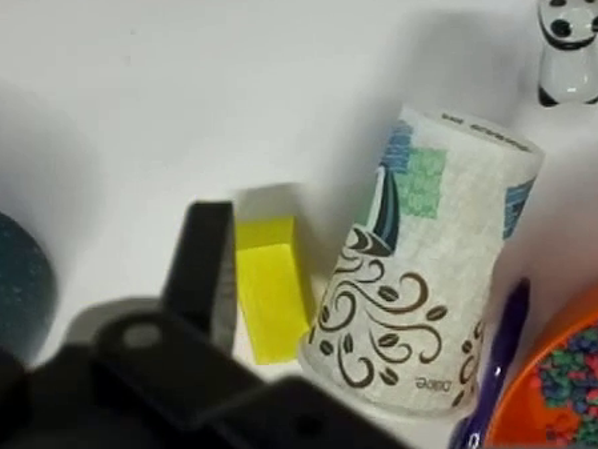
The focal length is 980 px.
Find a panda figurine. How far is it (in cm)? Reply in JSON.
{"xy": [569, 13], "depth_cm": 39.9}
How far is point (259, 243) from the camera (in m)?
0.43
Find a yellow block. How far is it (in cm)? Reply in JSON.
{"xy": [267, 256], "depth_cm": 43.3}
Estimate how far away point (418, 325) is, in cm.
38.2
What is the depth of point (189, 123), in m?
0.44
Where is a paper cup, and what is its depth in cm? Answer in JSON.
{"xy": [392, 347], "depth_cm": 38.5}
